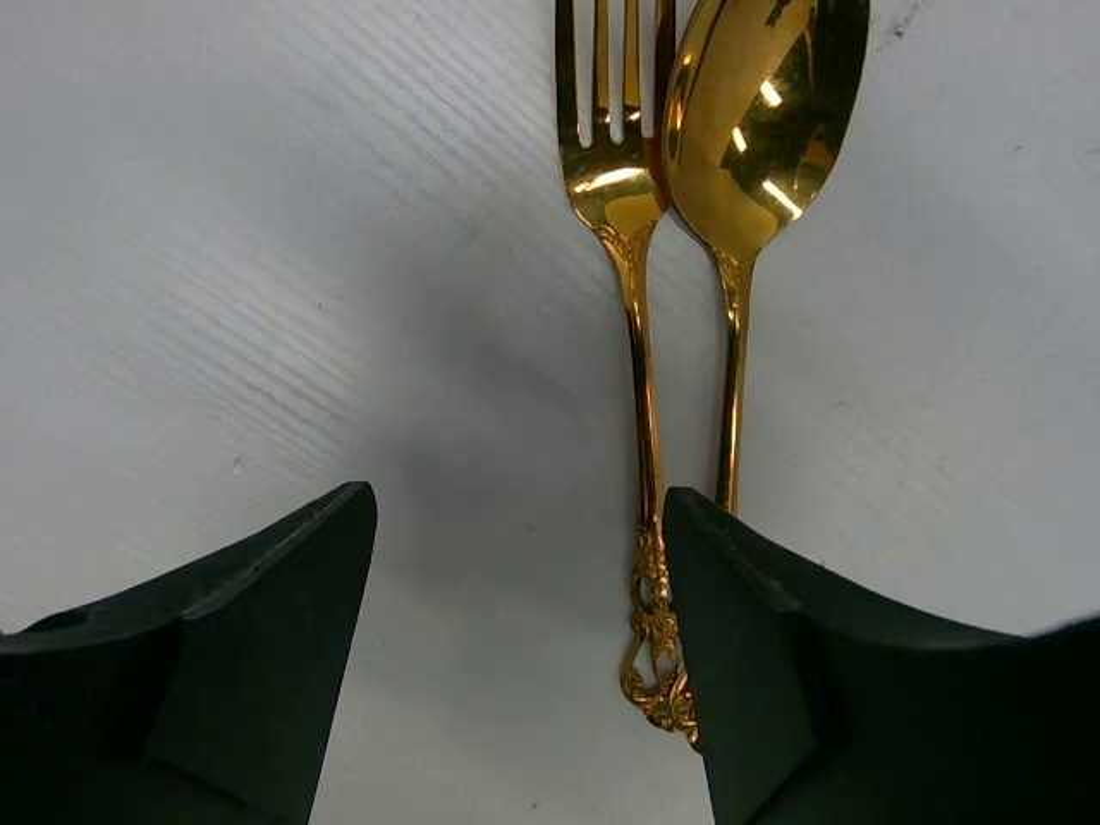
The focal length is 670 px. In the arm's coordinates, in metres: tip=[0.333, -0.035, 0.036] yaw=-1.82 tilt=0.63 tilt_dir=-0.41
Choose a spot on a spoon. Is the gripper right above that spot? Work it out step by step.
Spoon: at (765, 76)
Going straight down, the gripper lands at: (511, 468)
Offset right in the picture: about 0.048 m
Offset up in the picture: about 0.086 m
Picture right, in the arm's axes = (cos(yaw), sin(yaw)) = (cos(-1.82), sin(-1.82)) = (-0.247, -0.969)
Picture up, in the arm's axes = (-sin(yaw), cos(yaw)) = (0.969, -0.247)
Move = offset right * picture right + offset up * picture up = 0.048 * (-0.247, -0.969) + 0.086 * (0.969, -0.247) = (0.071, -0.068) m
Goal = tip + move = (0.333, -0.035) + (0.071, -0.068) = (0.404, -0.103) m
Distance to move = sqrt(0.071^2 + (-0.068)^2) = 0.098 m
Lined up (within 0.02 m)? 0.098 >= 0.02, so no
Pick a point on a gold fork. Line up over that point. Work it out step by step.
Gold fork: at (616, 188)
Going straight down, the gripper lands at: (511, 468)
Offset right in the picture: about 0.024 m
Offset up in the picture: about 0.067 m
Picture right, in the arm's axes = (cos(yaw), sin(yaw)) = (cos(-1.82), sin(-1.82)) = (-0.247, -0.969)
Picture up, in the arm's axes = (-sin(yaw), cos(yaw)) = (0.969, -0.247)
Move = offset right * picture right + offset up * picture up = 0.024 * (-0.247, -0.969) + 0.067 * (0.969, -0.247) = (0.059, -0.040) m
Goal = tip + move = (0.333, -0.035) + (0.059, -0.040) = (0.392, -0.075) m
Distance to move = sqrt(0.059^2 + (-0.040)^2) = 0.071 m
Lined up already (within 0.02 m)? 0.071 >= 0.02, so no
